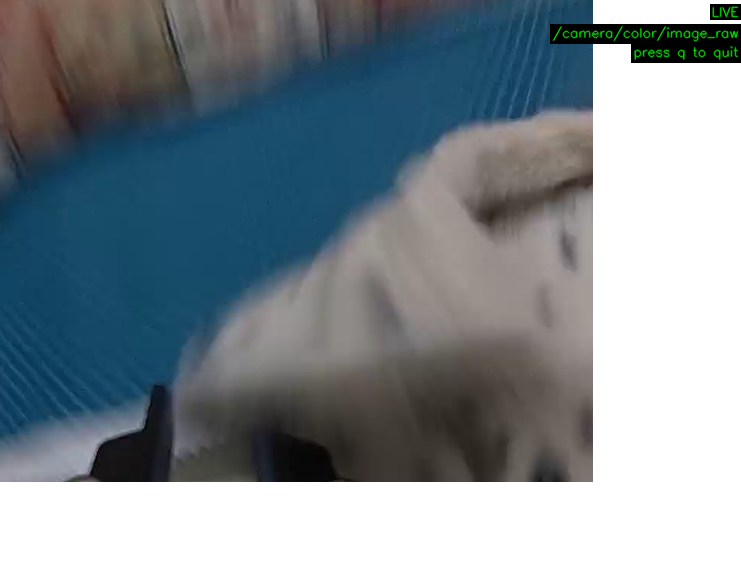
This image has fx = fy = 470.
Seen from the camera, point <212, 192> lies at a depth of 36.2 centimeters.
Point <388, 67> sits 37.9 centimeters from the camera.
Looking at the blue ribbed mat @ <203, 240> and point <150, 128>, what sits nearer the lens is the blue ribbed mat @ <203, 240>.
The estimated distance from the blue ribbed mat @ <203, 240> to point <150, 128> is 14.8 centimeters.
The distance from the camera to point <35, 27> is 37.6 centimeters.
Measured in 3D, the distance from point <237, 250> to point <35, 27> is 30.6 centimeters.
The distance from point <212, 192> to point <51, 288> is 16.2 centimeters.
